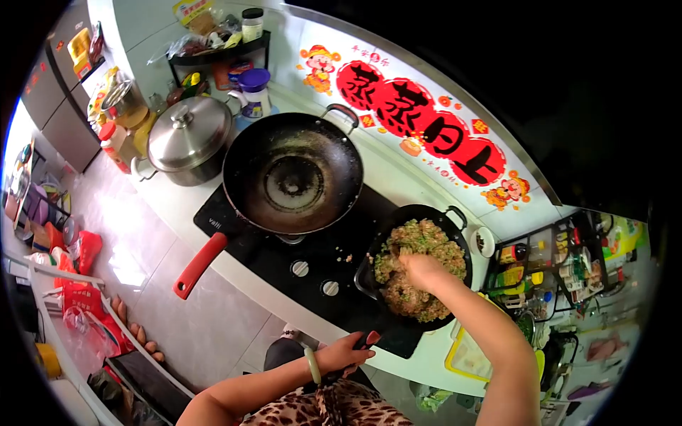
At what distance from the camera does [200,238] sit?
0.513m

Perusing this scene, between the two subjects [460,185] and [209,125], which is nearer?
[209,125]

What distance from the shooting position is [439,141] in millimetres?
553

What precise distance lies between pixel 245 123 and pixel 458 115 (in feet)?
2.091

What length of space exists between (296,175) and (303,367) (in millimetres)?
453

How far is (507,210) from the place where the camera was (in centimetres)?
66.5

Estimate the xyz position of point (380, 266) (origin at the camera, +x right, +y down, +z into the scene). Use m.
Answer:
(0.113, 0.126, 0.486)

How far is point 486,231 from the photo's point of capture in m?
0.688

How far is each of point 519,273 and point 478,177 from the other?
36.3 cm

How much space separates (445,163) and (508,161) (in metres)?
0.206

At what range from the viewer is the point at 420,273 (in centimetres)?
39.2

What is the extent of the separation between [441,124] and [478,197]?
291mm

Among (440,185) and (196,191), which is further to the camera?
(440,185)

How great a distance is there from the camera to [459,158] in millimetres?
557

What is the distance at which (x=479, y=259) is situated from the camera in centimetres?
69.7

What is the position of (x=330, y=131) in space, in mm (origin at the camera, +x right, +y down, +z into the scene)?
(-3, -215, 556)

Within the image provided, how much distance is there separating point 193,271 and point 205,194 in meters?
0.296

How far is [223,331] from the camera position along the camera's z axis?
42.97 inches

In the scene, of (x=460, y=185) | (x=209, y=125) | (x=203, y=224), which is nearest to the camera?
(x=209, y=125)

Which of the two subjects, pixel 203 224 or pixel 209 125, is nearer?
pixel 209 125

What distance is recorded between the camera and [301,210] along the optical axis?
1.765ft

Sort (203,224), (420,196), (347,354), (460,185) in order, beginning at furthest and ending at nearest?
(420,196) → (460,185) → (203,224) → (347,354)

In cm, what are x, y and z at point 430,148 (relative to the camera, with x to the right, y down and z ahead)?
(29.6, -19.2, 59.3)
